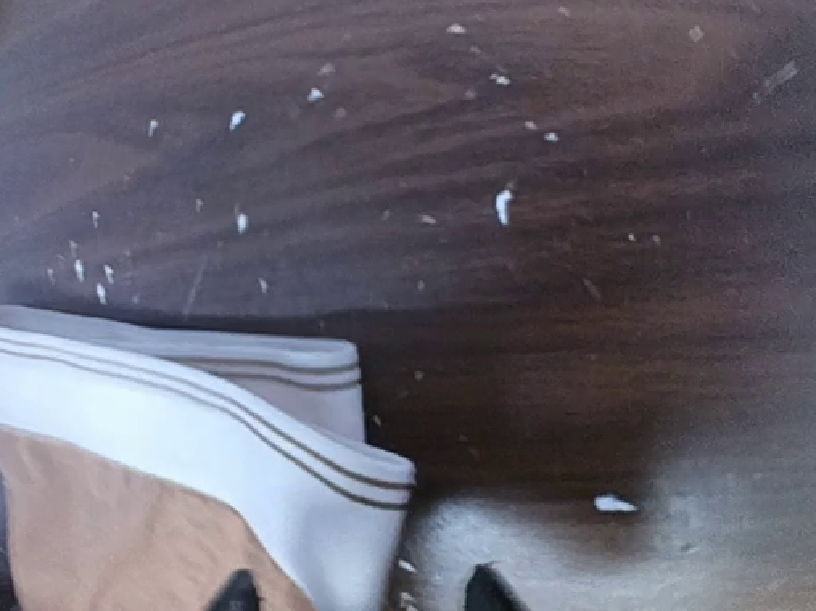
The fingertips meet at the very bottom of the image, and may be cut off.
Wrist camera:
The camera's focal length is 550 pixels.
Distance from the fingertips to the tan cloth @ (123,553): 4 inches.
